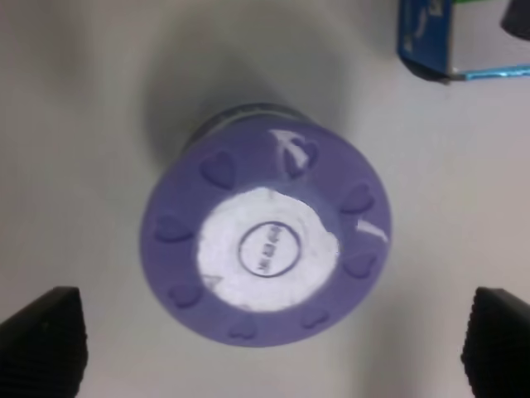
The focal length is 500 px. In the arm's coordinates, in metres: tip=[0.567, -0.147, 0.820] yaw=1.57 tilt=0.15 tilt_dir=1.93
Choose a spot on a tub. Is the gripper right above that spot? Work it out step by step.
Tub: at (267, 249)
Going straight down, the gripper lands at: (265, 273)
Gap right in the image ≈ 0.001 m
Gap up in the image ≈ 0.008 m
Image right, in the arm's axes = (cos(yaw), sin(yaw)) = (cos(1.57), sin(1.57)) = (0.001, 1.000)
Image up, in the arm's axes = (-sin(yaw), cos(yaw)) = (-1.000, 0.001)
Move = gap right * image right + gap up * image up = 0.001 * (0.001, 1.000) + 0.008 * (-1.000, 0.001) = (-0.008, 0.001) m
Goal = tip + move = (0.567, -0.147) + (-0.008, 0.001) = (0.559, -0.146) m
Length of the move = sqrt((-0.008)^2 + 0.001^2) = 0.008 m
Lined up (within 0.02 m)? 0.008 < 0.02, so yes
